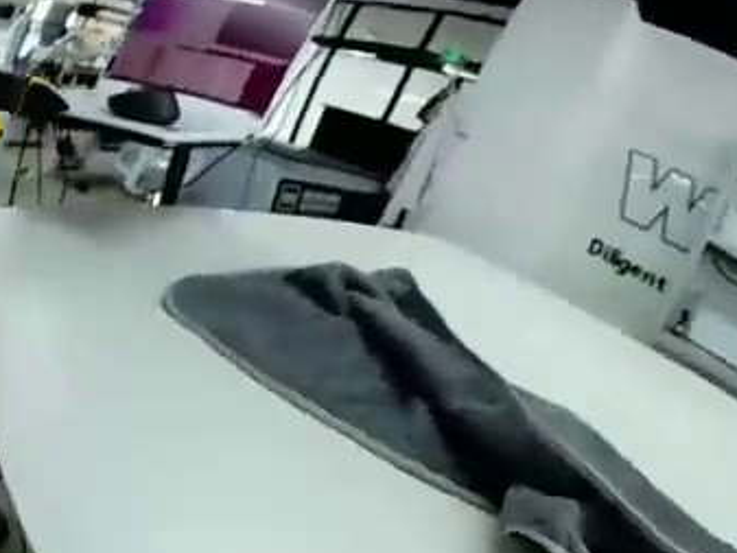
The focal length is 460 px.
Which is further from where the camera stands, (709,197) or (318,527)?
(709,197)

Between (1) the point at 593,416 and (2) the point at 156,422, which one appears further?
(1) the point at 593,416

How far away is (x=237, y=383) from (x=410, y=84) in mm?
4143

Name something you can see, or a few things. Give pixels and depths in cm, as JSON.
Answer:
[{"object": "rumpled grey cloth towel", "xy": [438, 401], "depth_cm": 29.8}]

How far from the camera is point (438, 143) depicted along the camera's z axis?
2.81 metres

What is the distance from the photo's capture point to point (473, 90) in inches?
114.39

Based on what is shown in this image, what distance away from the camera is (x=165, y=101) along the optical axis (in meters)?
0.43

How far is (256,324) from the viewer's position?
359 millimetres

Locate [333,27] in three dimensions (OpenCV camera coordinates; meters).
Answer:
(-0.569, -2.719, 4.560)

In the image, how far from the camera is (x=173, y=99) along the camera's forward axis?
442 millimetres

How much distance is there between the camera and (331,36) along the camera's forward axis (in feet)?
14.98

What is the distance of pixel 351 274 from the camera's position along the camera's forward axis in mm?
473

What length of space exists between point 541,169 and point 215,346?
2.75m

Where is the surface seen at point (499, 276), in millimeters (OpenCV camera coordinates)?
(311, -3, 1078)

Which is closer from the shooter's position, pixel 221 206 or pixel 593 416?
pixel 593 416

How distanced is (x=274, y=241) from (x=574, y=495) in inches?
21.07

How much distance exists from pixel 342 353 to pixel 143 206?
0.44 metres

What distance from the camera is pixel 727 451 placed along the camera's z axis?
0.46 metres
